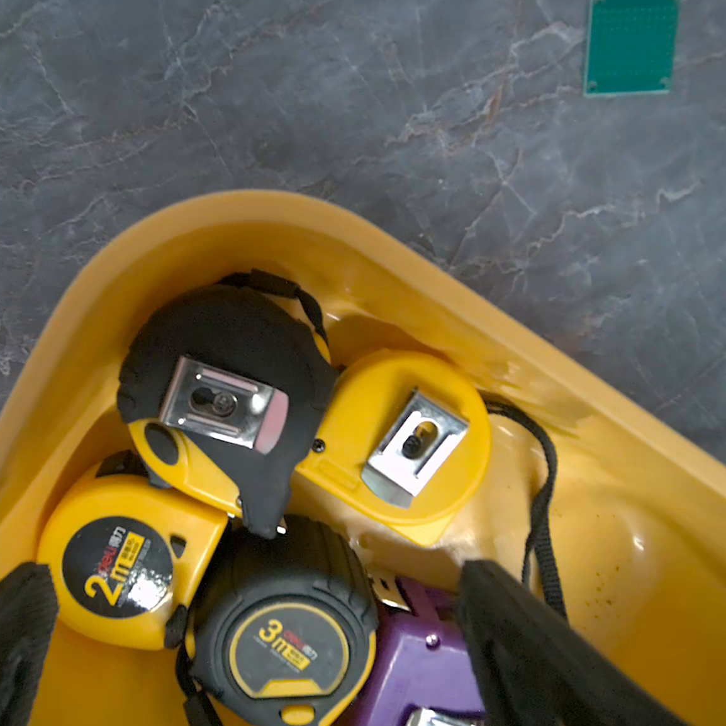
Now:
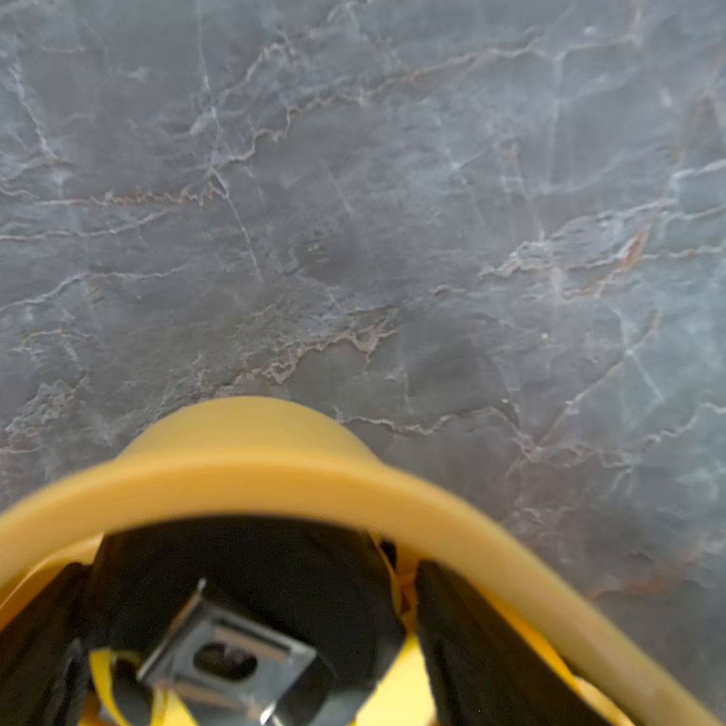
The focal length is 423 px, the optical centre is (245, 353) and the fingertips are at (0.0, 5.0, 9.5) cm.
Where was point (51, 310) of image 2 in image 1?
[86, 225]
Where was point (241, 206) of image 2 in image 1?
[207, 125]
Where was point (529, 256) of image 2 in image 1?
[418, 124]
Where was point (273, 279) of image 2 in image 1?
[239, 174]
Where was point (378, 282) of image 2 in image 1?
[314, 162]
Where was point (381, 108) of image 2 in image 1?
[295, 36]
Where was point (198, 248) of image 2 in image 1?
[182, 161]
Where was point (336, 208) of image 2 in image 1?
[275, 114]
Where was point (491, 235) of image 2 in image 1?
[388, 114]
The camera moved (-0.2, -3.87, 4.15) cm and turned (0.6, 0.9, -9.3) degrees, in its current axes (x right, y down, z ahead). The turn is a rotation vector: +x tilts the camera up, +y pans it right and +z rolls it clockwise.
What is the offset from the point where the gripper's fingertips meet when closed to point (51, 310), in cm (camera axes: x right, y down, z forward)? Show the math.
In image 1: (86, 225)
Lens distortion: small
Corrected for the turn = (86, 225) rotated by (-0.6, -0.9, 9.3) degrees = (101, 205)
Parallax in y = 205 - 310 = -105 px
Pixels from centre = 205 - 353 = -148 px
Depth = (focal length * move down - pixels from centre * move ahead) / parallax = (423 * (-3.87) - (-148) * 4.15) / (-105) = (-1637.01 - (-614.2)) / (-105) = -1022.81 / (-105) = 9.7 cm
Right of the camera = (x - centre x) * depth / focal length = (51 - 245) * 9.7 / 423 = -4.4 cm
Down from the camera = (y - centre y) * depth / focal length = (310 - 353) * 9.7 / 423 = -1.0 cm
From the fingertips = (right, down, depth) - fingertips = (-4.4, -1.0, 9.7) - (0.0, 5.0, 9.5) = (-4.4, -6.0, 0.2) cm
Between the fingers? no
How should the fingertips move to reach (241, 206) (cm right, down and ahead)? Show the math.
In image 1: (207, 125)
Lens distortion: small, but non-square pixels can throw off triangulation
Depth by eye: about 10.1 cm
Right of the camera: about -0.1 cm
Down from the camera: about -3.3 cm
From the fingertips = (right, down, depth) - fingertips = (-0.1, -3.3, 10.1) - (0.0, 5.0, 9.5) = (-0.1, -8.3, 0.6) cm
Between the fingers? no
